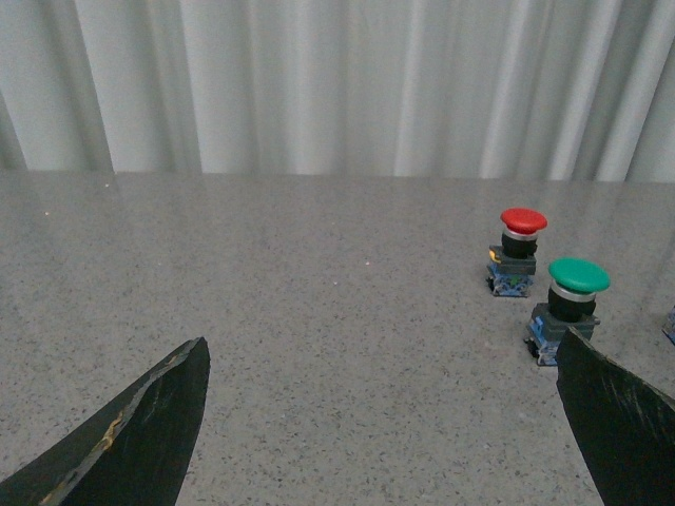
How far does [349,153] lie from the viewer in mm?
696

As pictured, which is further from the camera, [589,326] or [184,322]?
[184,322]

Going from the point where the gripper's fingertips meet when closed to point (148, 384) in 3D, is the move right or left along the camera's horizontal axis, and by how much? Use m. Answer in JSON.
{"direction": "left", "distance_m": 0.044}

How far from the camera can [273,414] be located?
27.1 cm

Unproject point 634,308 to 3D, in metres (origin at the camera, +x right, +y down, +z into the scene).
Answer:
(0.271, 0.045, 0.380)

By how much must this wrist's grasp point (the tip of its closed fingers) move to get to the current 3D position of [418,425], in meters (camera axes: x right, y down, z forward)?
(0.042, 0.084, 0.163)

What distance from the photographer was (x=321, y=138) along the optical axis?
0.67 metres

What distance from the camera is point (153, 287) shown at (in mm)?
397

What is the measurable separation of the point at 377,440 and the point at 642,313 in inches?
11.07

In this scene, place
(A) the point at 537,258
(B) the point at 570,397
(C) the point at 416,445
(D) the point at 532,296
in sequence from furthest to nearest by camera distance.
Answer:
(A) the point at 537,258, (D) the point at 532,296, (C) the point at 416,445, (B) the point at 570,397

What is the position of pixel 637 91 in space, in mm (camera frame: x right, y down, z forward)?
(450, -252, 625)

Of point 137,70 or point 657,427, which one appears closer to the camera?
point 657,427

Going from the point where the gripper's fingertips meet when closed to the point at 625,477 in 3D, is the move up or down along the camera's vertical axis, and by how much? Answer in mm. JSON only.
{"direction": "down", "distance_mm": 20}

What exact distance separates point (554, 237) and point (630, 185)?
29.1 cm

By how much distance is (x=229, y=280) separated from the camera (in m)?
0.41

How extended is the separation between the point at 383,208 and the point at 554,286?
305 millimetres

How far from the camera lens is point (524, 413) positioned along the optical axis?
10.83 inches

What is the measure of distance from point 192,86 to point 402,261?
0.43m

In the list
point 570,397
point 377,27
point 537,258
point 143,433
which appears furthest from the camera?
point 377,27

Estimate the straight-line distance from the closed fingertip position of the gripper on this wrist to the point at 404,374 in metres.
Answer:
0.21

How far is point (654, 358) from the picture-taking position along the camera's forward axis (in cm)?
32.3

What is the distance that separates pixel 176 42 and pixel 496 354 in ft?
1.99

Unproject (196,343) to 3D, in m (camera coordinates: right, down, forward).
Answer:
(-0.031, 0.019, 0.094)

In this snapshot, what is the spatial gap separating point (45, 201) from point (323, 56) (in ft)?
1.46

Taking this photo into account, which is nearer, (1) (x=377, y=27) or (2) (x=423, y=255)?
(2) (x=423, y=255)

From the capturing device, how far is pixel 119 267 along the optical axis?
42.9 centimetres

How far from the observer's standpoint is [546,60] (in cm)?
63.0
